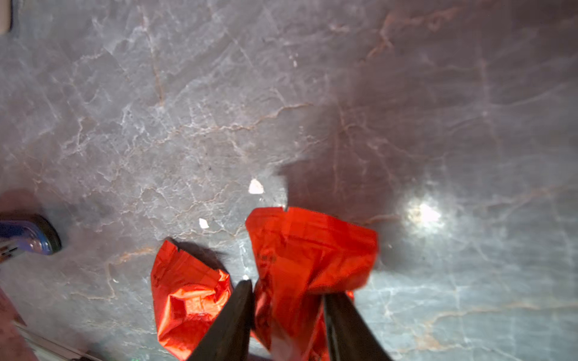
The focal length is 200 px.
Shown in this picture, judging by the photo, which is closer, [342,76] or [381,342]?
[342,76]

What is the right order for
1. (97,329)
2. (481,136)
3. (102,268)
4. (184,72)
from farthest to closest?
(97,329) → (102,268) → (184,72) → (481,136)

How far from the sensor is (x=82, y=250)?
19.9cm

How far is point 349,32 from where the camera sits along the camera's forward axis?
0.247 ft

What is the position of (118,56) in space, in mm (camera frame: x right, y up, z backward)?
(-92, 63, -112)

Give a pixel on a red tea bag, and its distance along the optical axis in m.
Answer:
[306, 250], 0.075 m

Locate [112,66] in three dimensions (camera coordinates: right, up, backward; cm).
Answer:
(-9.9, 5.9, -11.5)

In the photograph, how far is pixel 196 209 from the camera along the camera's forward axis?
13.0cm

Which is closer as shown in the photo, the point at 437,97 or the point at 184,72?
the point at 437,97

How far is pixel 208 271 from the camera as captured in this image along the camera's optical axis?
13.0 centimetres

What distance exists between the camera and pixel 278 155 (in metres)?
0.100

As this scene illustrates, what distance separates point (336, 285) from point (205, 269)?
0.310 ft

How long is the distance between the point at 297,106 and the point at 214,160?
0.055 metres

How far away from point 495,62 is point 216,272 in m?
0.159

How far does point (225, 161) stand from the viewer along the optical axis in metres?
0.111

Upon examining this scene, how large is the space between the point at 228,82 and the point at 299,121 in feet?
0.126

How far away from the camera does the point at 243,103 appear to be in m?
0.097

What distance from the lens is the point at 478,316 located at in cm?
9.4
